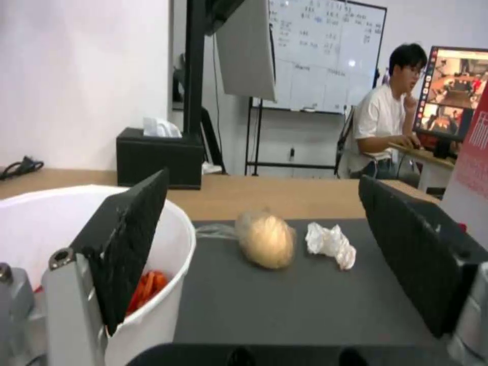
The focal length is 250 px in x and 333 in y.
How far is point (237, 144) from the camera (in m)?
3.083
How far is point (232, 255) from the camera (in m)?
0.400
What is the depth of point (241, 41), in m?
1.700
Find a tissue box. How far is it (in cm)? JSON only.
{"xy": [143, 155], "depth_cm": 59.1}
